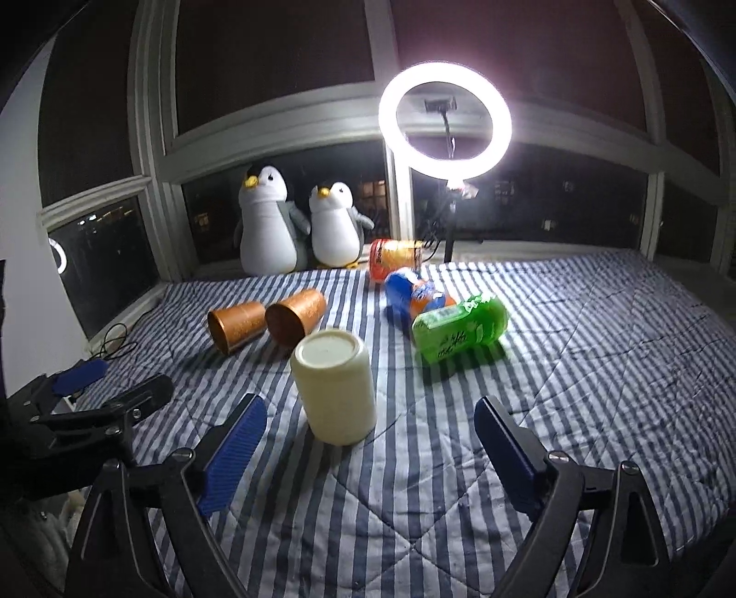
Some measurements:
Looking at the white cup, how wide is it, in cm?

6.8

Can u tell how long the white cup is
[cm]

11.4

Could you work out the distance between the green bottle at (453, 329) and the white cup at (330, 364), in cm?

16.9

